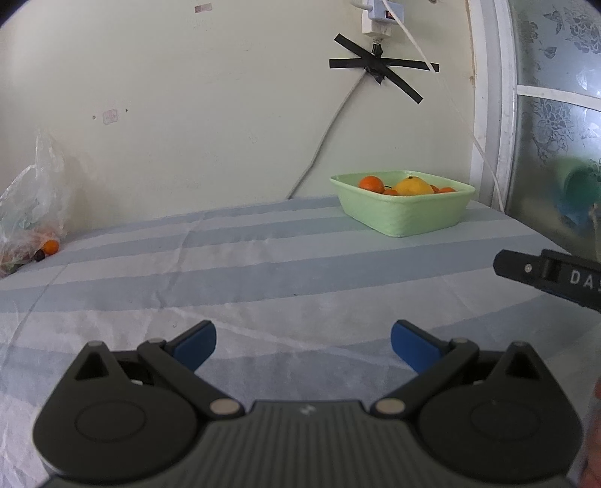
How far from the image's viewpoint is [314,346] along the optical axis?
18.3cm

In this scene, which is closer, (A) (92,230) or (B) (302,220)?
(B) (302,220)

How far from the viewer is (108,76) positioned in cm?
33.4

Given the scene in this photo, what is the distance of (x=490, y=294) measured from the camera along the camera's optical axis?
0.212m

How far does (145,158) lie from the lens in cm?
43.1

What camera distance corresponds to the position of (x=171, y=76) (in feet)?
1.213

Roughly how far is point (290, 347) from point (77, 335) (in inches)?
7.90

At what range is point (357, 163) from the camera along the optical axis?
51.0 centimetres

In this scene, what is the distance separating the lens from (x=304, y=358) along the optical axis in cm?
17.4

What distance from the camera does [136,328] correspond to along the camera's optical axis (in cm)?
19.8

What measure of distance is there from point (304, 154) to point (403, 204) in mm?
261

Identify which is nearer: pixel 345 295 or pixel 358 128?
pixel 345 295

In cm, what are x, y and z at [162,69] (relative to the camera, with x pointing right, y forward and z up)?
(-25.3, 35.9, 33.0)

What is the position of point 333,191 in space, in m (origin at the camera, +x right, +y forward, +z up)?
(0.052, 0.530, 0.128)

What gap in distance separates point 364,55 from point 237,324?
48.6cm

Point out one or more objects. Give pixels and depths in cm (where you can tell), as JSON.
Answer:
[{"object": "small orange", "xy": [50, 246]}, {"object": "frosted glass door", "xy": [556, 113]}, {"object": "pale green basket", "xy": [406, 216], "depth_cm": 30.2}, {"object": "large yellow-orange fruit", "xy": [412, 187], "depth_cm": 32.6}, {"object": "clear plastic bag", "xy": [34, 203]}]

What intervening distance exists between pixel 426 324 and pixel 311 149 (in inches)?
15.45

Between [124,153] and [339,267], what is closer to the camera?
[339,267]
